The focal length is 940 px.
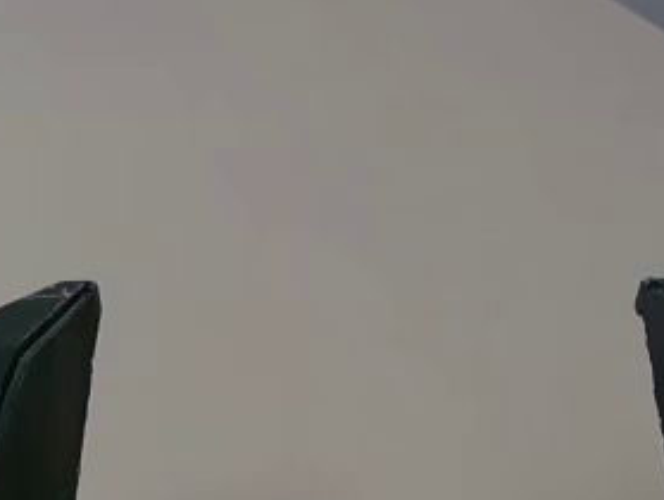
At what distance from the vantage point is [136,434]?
0.685 ft

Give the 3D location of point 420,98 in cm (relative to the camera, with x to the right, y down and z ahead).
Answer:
(3.1, -5.5, 34.1)

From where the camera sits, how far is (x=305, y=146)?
0.31 metres

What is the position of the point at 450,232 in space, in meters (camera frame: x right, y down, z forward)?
(0.034, -0.005, 0.274)

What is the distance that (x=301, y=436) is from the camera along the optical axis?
0.685ft

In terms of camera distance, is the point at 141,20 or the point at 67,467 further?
the point at 141,20

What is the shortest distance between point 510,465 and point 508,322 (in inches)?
1.88

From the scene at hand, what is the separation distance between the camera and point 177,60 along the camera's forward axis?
366mm

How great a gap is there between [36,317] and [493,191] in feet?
0.69

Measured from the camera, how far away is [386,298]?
24.9cm

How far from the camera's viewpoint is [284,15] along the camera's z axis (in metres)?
0.40

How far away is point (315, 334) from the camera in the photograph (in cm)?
23.7

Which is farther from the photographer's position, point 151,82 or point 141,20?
point 141,20

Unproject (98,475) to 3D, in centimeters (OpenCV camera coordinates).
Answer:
(-5.0, 4.9, 20.0)

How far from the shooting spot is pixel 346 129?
0.32 metres

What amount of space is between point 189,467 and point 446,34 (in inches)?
9.59

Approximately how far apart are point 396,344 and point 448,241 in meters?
0.05

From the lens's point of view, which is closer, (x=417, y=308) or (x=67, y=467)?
(x=67, y=467)

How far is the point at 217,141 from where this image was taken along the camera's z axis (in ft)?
1.03

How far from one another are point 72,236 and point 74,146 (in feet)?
0.17

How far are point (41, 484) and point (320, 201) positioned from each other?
198mm

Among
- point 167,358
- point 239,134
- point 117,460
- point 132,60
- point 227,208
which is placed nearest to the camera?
point 117,460

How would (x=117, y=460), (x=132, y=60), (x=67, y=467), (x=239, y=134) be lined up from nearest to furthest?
(x=67, y=467) → (x=117, y=460) → (x=239, y=134) → (x=132, y=60)
